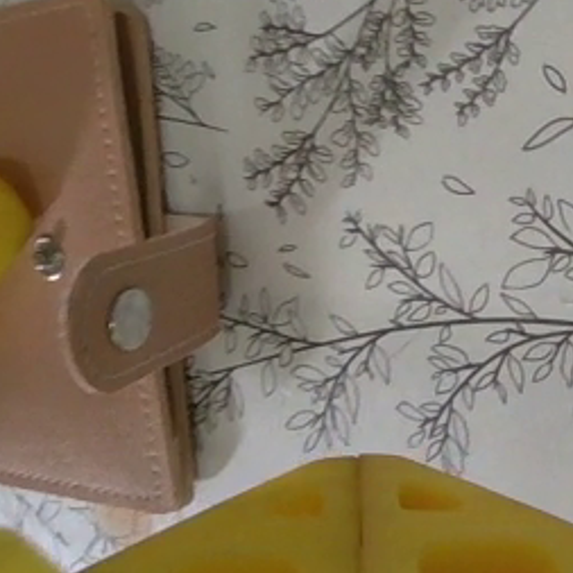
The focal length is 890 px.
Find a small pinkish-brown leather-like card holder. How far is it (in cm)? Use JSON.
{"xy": [53, 114], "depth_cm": 17.7}
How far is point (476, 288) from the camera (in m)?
0.145
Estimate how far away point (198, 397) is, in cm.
18.3
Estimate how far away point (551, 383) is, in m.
0.141
